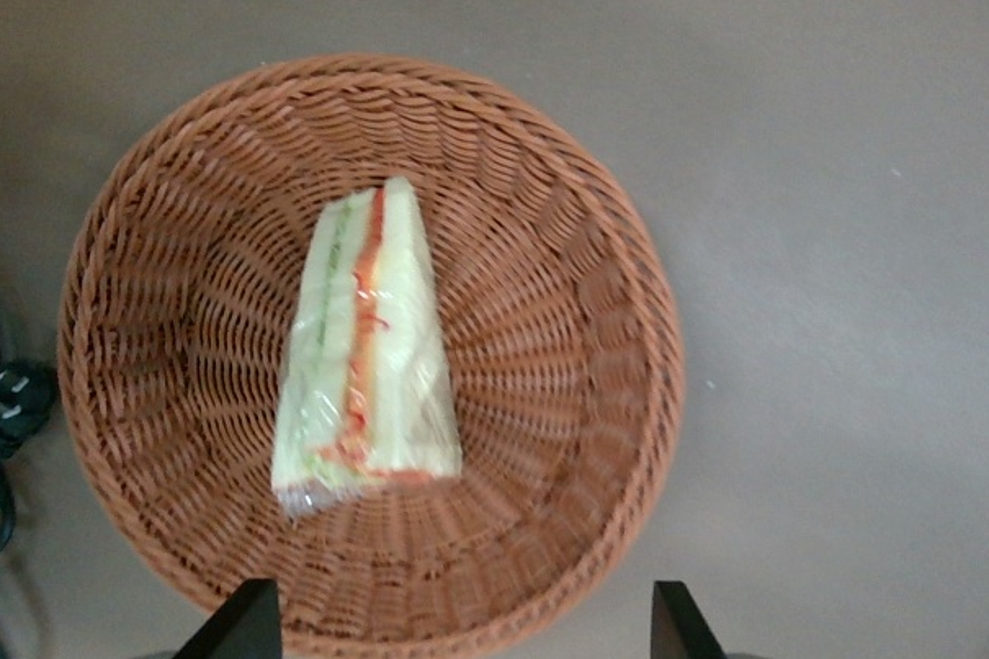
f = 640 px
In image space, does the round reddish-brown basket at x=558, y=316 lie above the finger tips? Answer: yes
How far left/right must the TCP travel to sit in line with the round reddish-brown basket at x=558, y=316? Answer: 3 cm to the right
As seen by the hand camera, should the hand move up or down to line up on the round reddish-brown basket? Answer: up
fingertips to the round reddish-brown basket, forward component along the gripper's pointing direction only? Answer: about 17 cm
